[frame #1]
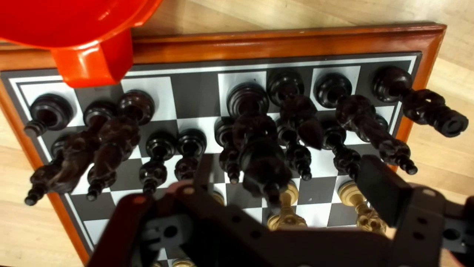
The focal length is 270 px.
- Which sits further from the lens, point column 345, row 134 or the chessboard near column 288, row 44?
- point column 345, row 134
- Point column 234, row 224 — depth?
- 0.087 m
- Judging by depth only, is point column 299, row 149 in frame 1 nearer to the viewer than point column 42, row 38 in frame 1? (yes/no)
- no
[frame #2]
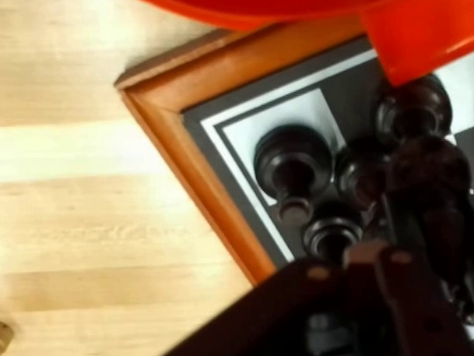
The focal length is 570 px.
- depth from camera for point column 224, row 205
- 0.242 m
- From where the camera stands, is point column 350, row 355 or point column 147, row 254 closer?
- point column 350, row 355
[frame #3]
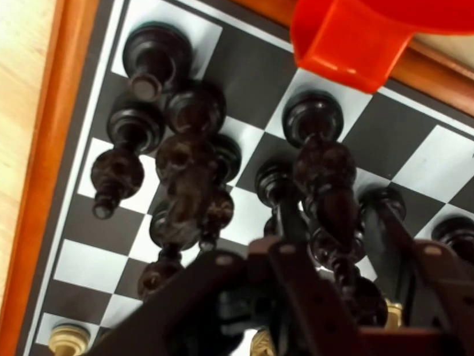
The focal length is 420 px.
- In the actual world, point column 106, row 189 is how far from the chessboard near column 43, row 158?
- 0.089 m
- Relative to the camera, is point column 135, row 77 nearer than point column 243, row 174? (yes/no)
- yes
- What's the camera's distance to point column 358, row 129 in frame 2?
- 0.212 m
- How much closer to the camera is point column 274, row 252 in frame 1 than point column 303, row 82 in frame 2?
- 0.130 m
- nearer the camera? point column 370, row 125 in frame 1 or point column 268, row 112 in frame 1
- point column 370, row 125 in frame 1
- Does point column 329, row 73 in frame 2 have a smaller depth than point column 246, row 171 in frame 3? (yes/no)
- yes
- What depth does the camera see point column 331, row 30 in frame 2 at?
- 0.193 m
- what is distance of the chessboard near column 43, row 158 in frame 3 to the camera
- 0.237 m
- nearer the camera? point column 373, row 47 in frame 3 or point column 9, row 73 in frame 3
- point column 373, row 47 in frame 3
